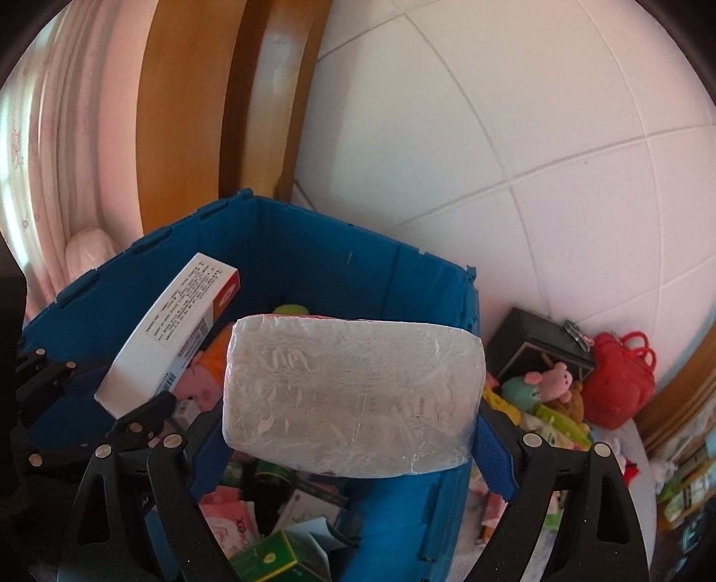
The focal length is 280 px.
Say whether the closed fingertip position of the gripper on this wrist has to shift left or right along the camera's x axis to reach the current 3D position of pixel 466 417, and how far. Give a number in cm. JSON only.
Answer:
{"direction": "right", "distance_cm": 4.0}

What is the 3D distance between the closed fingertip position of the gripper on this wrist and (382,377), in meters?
0.043

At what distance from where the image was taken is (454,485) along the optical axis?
13.7cm

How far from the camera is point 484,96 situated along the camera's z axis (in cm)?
36.3

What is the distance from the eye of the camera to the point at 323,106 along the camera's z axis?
0.452m

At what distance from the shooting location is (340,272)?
1.479 feet

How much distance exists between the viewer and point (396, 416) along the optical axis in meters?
0.087

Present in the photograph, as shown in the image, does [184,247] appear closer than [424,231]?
Yes

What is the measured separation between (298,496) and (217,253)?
0.363 m

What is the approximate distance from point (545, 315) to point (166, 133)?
38.55 inches

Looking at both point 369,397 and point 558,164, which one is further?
point 558,164

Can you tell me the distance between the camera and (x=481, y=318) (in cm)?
64.1

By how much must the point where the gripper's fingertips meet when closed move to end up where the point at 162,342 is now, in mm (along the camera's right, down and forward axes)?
(-120, -13, 12)

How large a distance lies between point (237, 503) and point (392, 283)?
0.372 meters

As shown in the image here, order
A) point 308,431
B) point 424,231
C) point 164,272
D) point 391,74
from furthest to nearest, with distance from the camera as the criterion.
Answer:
1. point 424,231
2. point 391,74
3. point 164,272
4. point 308,431

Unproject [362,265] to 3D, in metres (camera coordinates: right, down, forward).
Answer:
(0.014, -0.062, 0.432)

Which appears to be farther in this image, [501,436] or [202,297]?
[202,297]

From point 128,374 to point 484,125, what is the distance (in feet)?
1.996

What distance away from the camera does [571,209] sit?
0.429m

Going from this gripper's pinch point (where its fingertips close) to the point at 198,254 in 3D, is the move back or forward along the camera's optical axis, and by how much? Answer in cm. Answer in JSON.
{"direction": "forward", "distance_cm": 5.7}

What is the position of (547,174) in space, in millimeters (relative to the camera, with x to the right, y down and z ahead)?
(391, -263, 409)

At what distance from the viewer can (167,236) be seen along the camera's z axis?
11.31 inches

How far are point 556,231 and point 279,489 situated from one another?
0.682 m

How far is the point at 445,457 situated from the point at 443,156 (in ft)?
1.728

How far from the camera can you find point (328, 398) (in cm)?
8.7

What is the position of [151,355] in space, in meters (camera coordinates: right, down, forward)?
(-0.124, 0.031, 0.134)

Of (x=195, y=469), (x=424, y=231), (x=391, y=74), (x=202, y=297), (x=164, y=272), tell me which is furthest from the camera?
(x=424, y=231)
